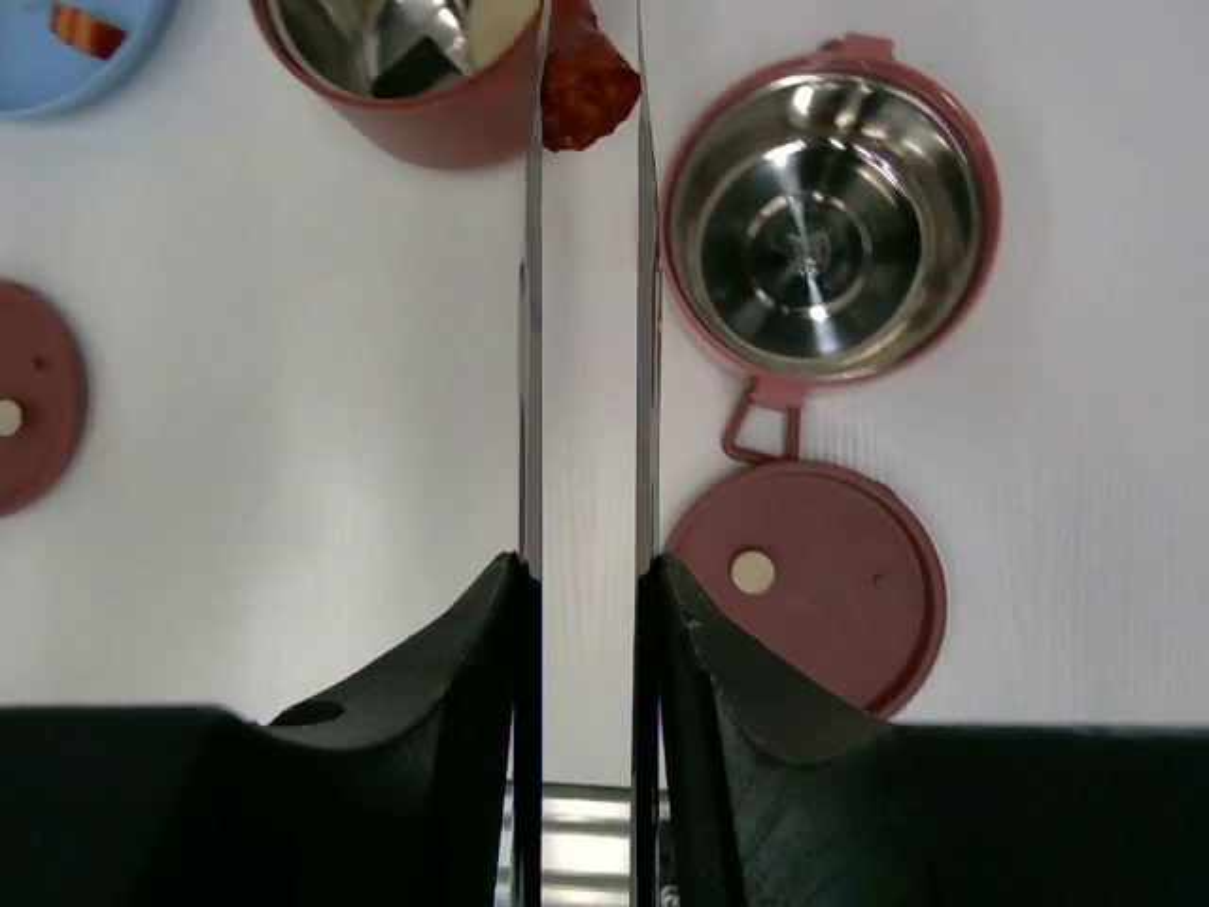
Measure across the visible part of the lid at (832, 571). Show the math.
Physical span ≈ 13.4 cm
Edges: (721, 484), (936, 653)
Span in pixels = √((936 − 721)² + (653 − 484)²) = 273 px
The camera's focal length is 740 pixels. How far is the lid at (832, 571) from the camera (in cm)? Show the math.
Distance from the camera = focal length × physical span ÷ span in pixels = 740 × 13.4 ÷ 273 = 36.3 cm
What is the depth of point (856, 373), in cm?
32.2
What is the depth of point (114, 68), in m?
0.413
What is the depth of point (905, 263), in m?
0.358
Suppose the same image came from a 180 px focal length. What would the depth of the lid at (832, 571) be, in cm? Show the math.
Distance from the camera = focal length × physical span ÷ span in pixels = 180 × 13.4 ÷ 273 = 8.8 cm
